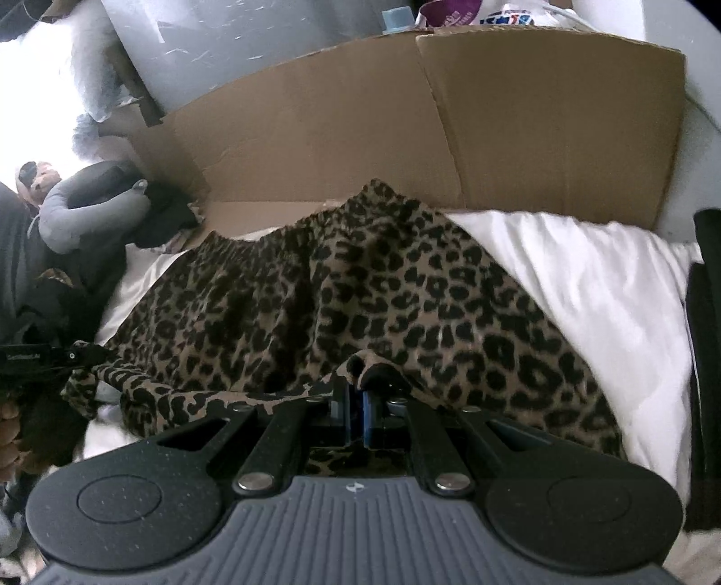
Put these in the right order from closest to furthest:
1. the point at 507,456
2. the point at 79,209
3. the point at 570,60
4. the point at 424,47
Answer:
1. the point at 507,456
2. the point at 570,60
3. the point at 424,47
4. the point at 79,209

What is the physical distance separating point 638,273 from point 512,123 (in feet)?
0.584

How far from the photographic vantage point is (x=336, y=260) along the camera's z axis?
1.031ft

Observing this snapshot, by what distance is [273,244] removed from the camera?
1.196ft

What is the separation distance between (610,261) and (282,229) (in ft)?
1.094

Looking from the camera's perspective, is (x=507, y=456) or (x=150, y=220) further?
(x=150, y=220)

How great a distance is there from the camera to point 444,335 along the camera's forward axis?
0.256 m

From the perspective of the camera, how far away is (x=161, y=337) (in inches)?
13.81

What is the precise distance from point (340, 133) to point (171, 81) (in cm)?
35.1

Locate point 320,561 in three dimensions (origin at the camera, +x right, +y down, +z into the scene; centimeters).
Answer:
(-0.6, 3.8, 3.9)

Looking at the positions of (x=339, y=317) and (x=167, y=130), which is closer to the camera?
(x=339, y=317)

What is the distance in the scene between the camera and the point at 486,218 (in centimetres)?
33.0

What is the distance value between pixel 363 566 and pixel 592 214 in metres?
0.371

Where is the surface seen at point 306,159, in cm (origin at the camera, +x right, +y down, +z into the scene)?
(-7.8, -20.3, 43.4)

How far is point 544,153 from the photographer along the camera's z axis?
10.35 inches

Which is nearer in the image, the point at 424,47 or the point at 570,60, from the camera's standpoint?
the point at 570,60

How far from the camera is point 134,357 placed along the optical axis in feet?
1.191

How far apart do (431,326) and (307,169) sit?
30.6 cm

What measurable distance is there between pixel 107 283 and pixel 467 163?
56.7cm

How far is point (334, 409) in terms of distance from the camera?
0.320 ft

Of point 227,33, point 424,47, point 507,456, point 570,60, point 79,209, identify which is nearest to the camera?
point 507,456

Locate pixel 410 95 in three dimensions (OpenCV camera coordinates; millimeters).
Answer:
(48, -209, 285)

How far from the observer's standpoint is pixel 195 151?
1.702 feet
